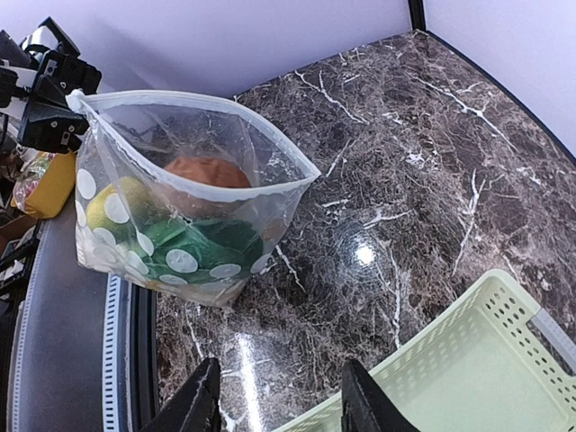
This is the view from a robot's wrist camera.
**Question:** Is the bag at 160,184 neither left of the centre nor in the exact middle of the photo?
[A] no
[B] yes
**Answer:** [A]

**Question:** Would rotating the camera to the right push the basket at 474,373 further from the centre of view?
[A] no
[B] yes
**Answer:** [A]

